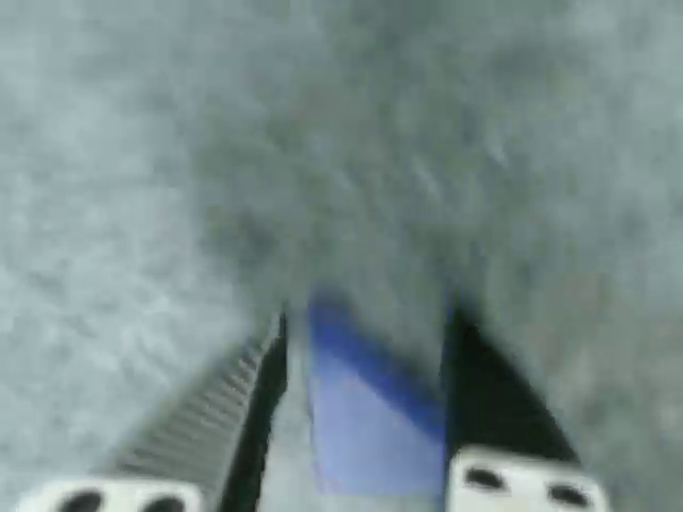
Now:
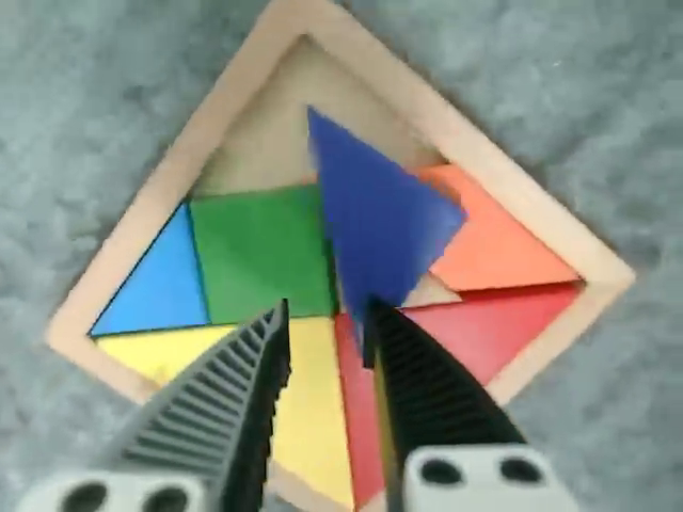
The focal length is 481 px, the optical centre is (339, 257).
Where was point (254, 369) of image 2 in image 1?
on the gripper
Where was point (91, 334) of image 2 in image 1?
out of view
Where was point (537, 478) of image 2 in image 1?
on the gripper
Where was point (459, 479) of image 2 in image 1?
on the gripper
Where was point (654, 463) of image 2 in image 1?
out of view
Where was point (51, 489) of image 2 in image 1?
on the gripper
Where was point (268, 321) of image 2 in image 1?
on the gripper
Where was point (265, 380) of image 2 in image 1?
on the gripper
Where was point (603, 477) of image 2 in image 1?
out of view
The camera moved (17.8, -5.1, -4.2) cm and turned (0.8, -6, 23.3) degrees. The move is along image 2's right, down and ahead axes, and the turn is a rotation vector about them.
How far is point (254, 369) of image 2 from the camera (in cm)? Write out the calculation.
Same point in image 1: it moves with the camera, so can't triangulate
Depth ≈ 9.9 cm
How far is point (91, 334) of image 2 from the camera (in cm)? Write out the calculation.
Same point in image 1: out of view, so can't triangulate
Depth ≈ 13.8 cm
